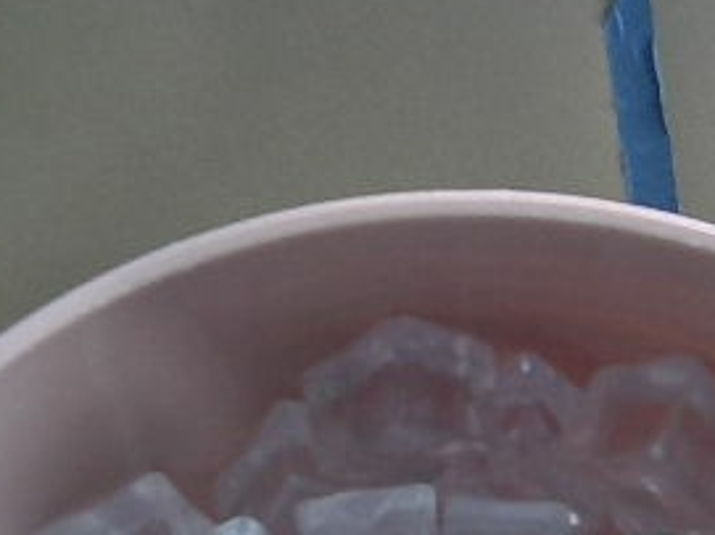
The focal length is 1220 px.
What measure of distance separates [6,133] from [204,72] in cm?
4.3

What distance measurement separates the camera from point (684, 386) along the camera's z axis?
0.618 feet

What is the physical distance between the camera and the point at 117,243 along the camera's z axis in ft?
0.848

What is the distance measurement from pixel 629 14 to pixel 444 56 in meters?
0.039

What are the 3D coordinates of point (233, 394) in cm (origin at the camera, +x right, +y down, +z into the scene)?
(-2.0, 2.1, 20.2)

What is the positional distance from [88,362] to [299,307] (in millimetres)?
31

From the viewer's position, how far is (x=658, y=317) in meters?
0.176

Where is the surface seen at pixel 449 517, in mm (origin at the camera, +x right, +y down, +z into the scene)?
(15, 40, 194)

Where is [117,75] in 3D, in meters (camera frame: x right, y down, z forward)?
(-0.049, -0.039, 0.263)

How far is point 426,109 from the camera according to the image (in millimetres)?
253

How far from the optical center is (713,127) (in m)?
0.245

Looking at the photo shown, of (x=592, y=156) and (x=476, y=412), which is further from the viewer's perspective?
(x=592, y=156)

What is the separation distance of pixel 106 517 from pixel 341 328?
2.03 inches

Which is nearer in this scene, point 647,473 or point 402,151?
point 647,473

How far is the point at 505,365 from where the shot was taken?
0.199 metres

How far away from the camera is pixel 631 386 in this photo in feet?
0.633

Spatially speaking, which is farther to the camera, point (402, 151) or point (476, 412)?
point (402, 151)

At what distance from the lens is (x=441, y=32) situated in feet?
0.836

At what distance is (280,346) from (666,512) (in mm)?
67

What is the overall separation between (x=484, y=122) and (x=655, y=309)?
0.290 ft

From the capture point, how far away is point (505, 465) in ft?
0.642
